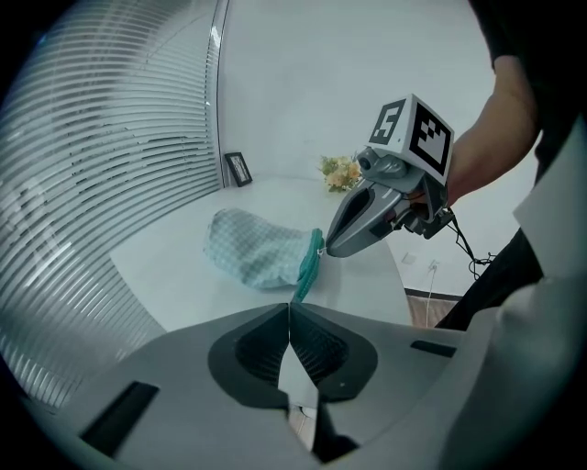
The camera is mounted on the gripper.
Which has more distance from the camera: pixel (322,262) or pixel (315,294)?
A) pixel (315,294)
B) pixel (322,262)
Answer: B
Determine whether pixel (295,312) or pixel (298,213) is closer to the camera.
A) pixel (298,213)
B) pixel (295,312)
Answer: B
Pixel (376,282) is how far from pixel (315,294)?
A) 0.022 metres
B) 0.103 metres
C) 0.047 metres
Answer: B
